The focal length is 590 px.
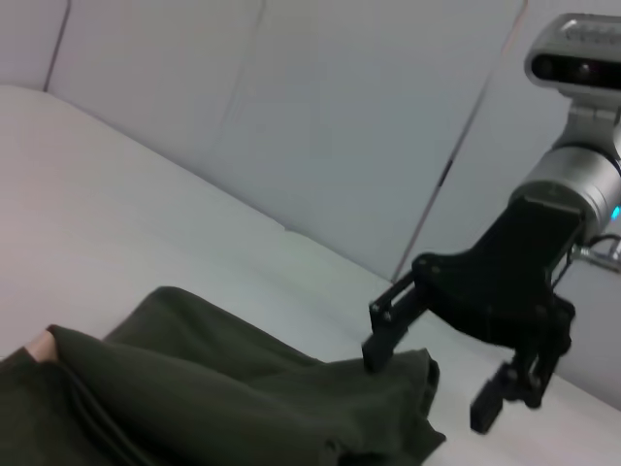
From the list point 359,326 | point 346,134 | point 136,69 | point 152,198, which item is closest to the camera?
point 359,326

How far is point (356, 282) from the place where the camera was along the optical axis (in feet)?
2.65

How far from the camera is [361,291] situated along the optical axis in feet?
2.53

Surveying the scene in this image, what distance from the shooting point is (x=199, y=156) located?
103.0 centimetres

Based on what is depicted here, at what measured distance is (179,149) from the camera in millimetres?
1045

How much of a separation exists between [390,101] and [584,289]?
0.37 metres

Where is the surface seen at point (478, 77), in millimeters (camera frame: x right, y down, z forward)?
(236, -217, 806)

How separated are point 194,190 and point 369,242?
28.0 centimetres

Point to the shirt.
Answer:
[223,389]

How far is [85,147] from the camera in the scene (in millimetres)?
871

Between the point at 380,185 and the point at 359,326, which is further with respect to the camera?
the point at 380,185

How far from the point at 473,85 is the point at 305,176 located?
0.933 feet

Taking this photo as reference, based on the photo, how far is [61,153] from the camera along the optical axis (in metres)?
0.79

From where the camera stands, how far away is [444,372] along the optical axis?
2.029 feet

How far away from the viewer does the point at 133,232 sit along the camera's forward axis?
626 millimetres

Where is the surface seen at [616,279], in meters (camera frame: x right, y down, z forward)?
(0.394, 0.053, 0.754)

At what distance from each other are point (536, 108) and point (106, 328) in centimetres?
61.1

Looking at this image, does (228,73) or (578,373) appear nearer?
(578,373)
